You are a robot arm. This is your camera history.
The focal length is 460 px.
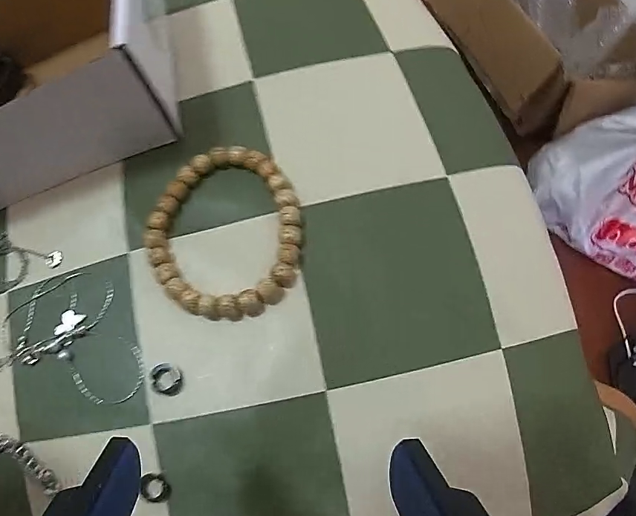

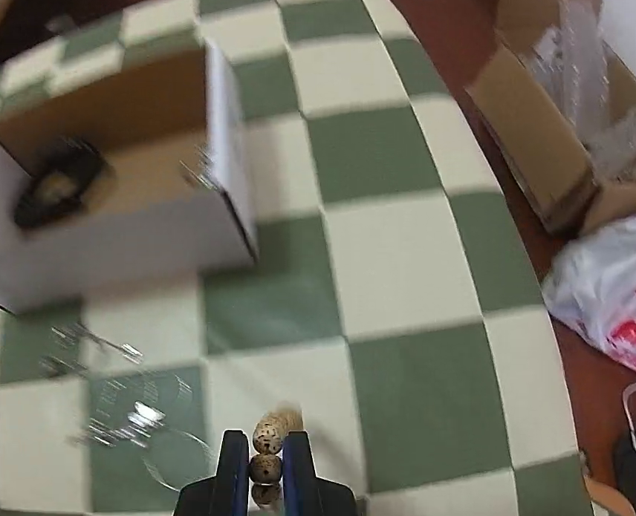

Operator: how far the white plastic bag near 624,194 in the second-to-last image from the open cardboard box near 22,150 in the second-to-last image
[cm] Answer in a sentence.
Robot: The real-world distance between the white plastic bag near 624,194 in the second-to-last image and the open cardboard box near 22,150 in the second-to-last image is approximately 64.1 cm.
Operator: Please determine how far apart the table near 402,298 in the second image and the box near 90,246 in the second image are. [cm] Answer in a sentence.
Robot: The segment joining the table near 402,298 in the second image and the box near 90,246 in the second image has a length of 16.9 cm.
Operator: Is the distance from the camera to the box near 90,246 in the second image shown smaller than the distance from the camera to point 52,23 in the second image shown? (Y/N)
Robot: Y.
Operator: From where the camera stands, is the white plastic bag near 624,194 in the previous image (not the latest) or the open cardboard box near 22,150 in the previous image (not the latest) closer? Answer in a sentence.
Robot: Between the white plastic bag near 624,194 in the previous image (not the latest) and the open cardboard box near 22,150 in the previous image (not the latest), the one closer to the camera is the open cardboard box.
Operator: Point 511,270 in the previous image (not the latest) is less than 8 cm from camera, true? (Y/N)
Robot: N.
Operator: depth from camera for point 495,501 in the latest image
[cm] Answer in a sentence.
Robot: From the lens, point 495,501 in the latest image is about 19.2 cm away.
